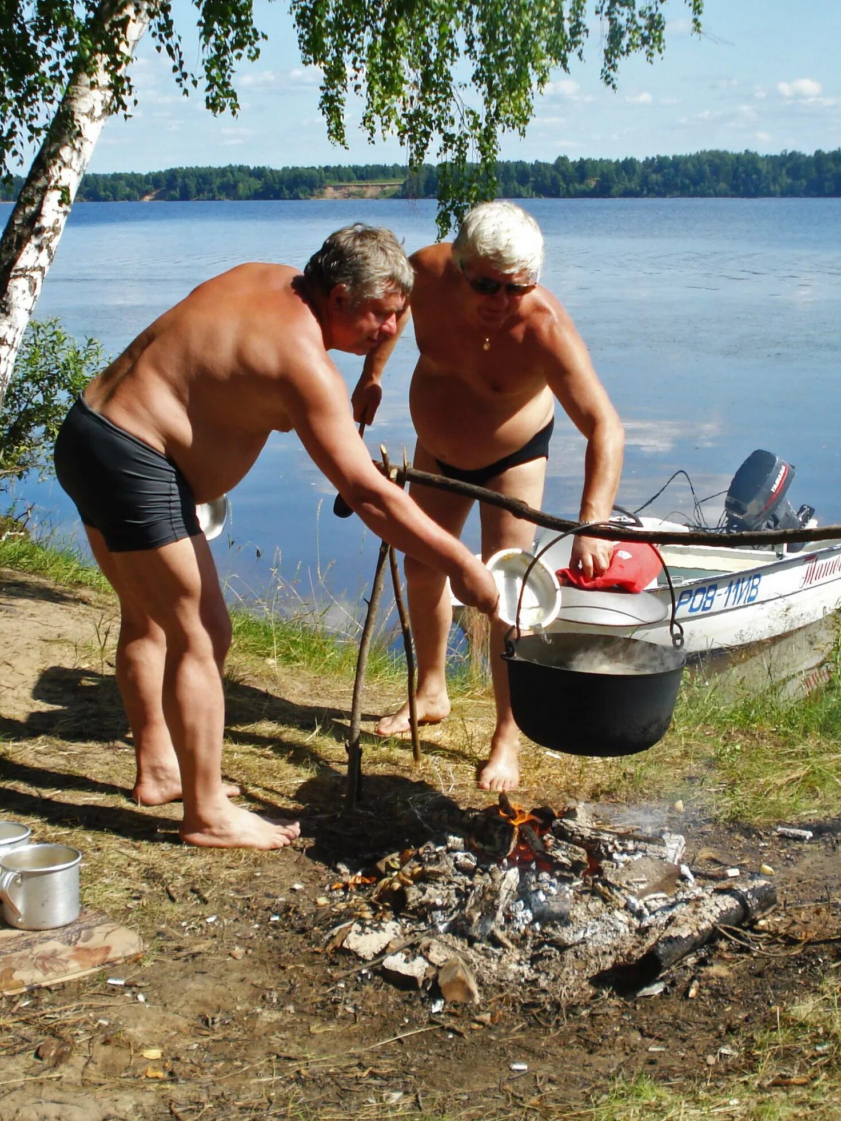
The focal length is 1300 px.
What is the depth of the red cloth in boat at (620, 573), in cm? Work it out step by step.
Edges: (556, 570), (659, 574)
Actual size: about 30.1 cm
Size in the image = sqrt((659 - 556)^2 + (574 - 570)^2) = 103 px
Distance = focal length * actual size / size in the image = 1300 * 30.1 / 103 = 379.9 cm
